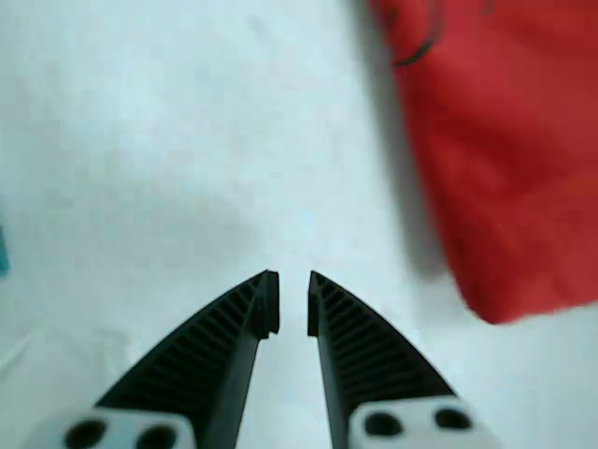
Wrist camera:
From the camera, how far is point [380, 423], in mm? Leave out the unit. 77
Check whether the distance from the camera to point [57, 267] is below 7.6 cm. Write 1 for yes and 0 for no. 0
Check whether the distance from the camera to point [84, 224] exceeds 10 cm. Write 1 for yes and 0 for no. 1
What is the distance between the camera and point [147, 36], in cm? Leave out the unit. 15.4
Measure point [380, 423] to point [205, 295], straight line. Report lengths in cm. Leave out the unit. 11.9
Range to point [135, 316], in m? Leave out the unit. 0.179
